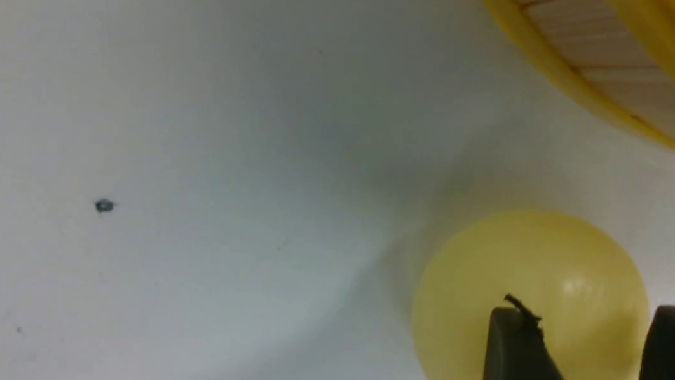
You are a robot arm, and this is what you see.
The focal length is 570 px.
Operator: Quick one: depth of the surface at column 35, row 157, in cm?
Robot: ~14.0 cm
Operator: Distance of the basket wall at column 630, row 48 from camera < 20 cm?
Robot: yes
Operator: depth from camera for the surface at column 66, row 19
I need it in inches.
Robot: ~5.3 in
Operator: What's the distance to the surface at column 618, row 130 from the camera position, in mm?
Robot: ~146 mm
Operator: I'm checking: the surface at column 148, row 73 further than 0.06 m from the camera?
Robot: yes
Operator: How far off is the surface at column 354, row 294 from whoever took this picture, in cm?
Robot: ~15.0 cm
